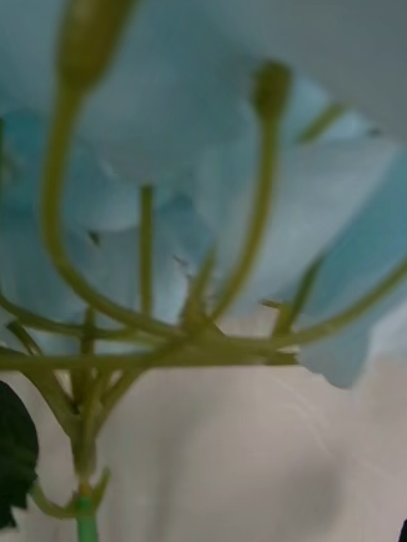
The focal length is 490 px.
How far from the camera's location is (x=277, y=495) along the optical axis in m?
0.122

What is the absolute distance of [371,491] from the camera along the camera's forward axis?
0.403 ft

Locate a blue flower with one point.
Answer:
(185, 142)

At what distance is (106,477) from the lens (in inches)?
4.74

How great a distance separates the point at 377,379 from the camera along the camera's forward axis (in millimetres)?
119

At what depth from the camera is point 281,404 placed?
4.67 inches

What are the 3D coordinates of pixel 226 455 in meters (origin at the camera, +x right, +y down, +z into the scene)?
(0.006, 0.046, 0.120)

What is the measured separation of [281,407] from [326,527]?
0.035m

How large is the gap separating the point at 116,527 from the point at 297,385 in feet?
0.197

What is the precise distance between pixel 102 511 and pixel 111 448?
18 millimetres

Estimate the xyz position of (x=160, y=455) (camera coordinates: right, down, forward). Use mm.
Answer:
(-11, 46, 120)

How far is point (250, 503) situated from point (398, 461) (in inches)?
1.50

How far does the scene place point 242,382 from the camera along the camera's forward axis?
0.118m

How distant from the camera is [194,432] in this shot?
0.391 feet

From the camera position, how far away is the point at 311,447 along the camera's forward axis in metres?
0.121
